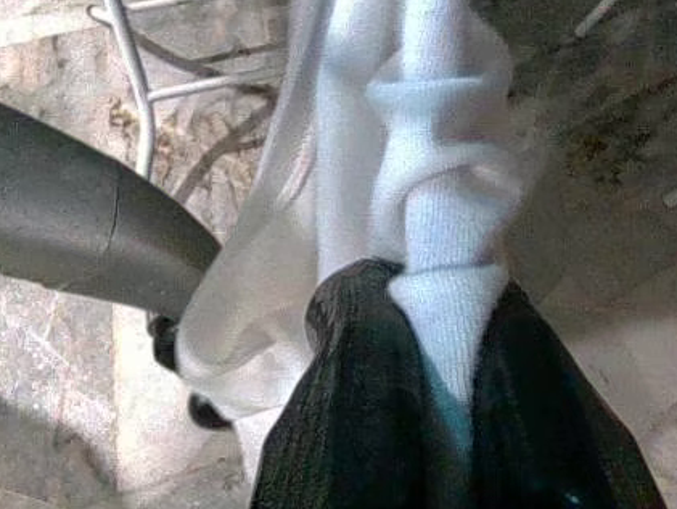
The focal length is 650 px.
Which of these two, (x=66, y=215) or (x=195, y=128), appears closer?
(x=66, y=215)

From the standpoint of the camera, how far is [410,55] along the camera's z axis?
0.278 feet

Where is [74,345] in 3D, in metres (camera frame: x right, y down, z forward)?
(-0.397, 0.138, 0.990)

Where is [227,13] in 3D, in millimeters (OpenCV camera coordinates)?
(-216, -471, 1295)

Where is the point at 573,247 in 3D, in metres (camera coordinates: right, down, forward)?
(0.358, -0.011, 0.961)

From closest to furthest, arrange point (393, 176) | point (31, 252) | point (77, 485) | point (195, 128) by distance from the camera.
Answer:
point (393, 176) < point (31, 252) < point (77, 485) < point (195, 128)

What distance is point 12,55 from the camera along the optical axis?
1.300 metres

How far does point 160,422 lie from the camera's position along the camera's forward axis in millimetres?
912

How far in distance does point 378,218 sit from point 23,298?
1.082m

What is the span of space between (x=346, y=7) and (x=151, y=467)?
88.7 cm

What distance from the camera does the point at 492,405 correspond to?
0.207 feet

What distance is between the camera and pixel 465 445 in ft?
0.209

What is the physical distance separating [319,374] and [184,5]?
138.2cm

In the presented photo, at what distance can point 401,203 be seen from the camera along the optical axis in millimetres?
82

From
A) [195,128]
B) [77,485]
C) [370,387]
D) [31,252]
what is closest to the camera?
[370,387]

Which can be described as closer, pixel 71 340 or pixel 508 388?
pixel 508 388

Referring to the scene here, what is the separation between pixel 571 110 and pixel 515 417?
1.136 m

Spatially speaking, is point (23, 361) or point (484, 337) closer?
point (484, 337)

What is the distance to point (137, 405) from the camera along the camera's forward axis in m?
0.930

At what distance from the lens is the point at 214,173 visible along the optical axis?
1092 millimetres

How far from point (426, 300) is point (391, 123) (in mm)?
27

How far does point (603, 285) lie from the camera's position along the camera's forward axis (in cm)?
92.5

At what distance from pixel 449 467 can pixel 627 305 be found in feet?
3.089
